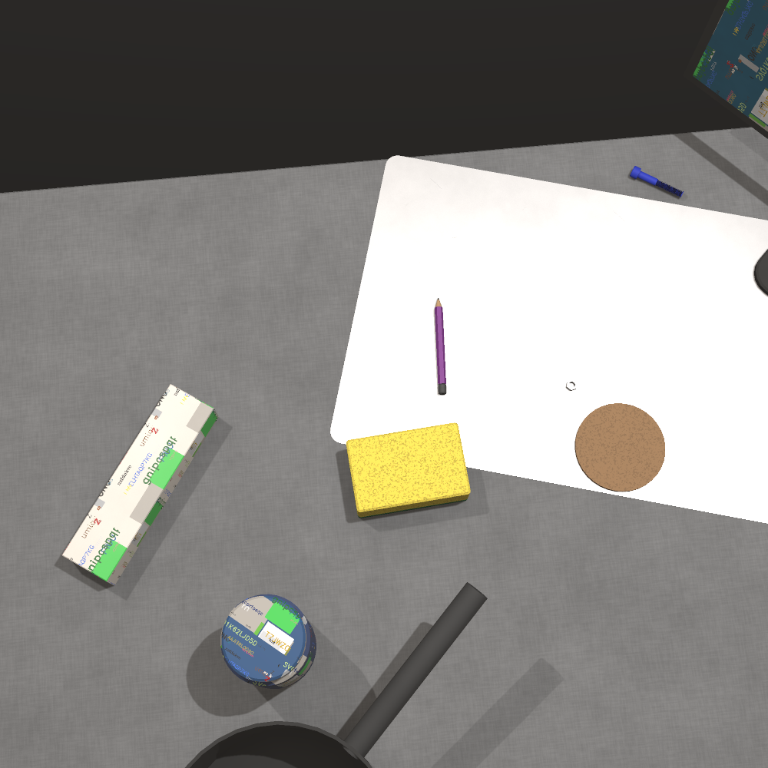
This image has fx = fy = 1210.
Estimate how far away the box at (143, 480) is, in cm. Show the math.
Real size ≈ 19.0 cm
Endpoints: (88, 570), (194, 398)
Apparent size = √((194 - 88)² + (570 - 398)²) = 202 px
Distance from the camera = focal length · real size / apparent size = 1210 · 19.0 / 202 = 113.8 cm
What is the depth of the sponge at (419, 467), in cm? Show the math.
Real size ≈ 10.8 cm
Endpoints: (352, 479), (464, 460)
Apparent size = √((464 - 352)² + (479 - 460)²) = 114 px
Distance from the camera = focal length · real size / apparent size = 1210 · 10.8 / 114 = 114.6 cm
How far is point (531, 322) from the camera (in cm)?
123.0
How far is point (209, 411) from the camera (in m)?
1.168
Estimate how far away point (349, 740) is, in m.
1.014
